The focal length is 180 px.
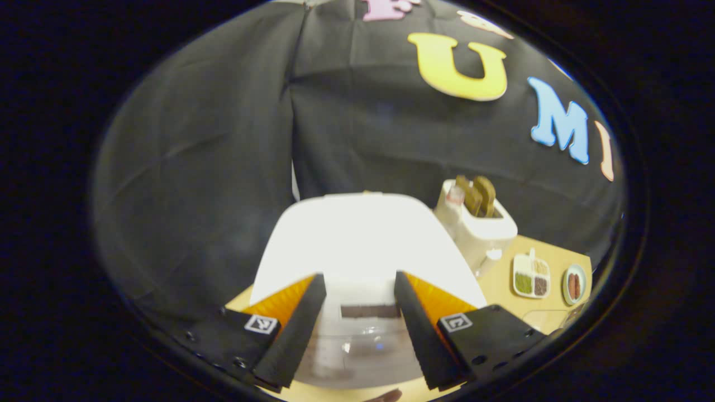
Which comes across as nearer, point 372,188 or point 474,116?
point 474,116

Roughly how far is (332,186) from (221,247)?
45.8 cm

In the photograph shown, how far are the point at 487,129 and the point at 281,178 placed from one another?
0.691 meters

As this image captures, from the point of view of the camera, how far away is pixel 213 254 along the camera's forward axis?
0.433m

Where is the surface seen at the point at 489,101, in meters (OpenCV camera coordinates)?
(0.312, -0.275, 0.266)

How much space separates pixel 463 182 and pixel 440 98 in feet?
0.782

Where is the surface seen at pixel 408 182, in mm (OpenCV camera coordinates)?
(140, -67, 477)

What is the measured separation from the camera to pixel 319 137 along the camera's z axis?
512 millimetres

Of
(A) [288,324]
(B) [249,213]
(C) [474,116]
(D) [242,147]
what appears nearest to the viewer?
(A) [288,324]

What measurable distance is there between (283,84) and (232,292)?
91.3 centimetres

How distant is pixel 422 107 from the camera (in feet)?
1.176

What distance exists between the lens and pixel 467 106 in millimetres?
304

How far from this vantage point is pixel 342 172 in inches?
21.33

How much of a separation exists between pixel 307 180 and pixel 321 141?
0.163 meters

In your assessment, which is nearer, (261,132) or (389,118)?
(389,118)

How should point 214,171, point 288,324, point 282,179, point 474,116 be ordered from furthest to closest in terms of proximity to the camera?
point 282,179
point 214,171
point 474,116
point 288,324

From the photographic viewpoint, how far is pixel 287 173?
0.622 metres

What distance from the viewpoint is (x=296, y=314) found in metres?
0.079

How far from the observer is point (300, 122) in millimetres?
506

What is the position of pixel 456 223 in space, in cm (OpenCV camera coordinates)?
(19.0, 4.2, 30.5)

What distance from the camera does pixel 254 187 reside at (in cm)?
54.7

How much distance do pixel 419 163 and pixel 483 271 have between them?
0.339m

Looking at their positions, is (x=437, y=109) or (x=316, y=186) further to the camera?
(x=316, y=186)
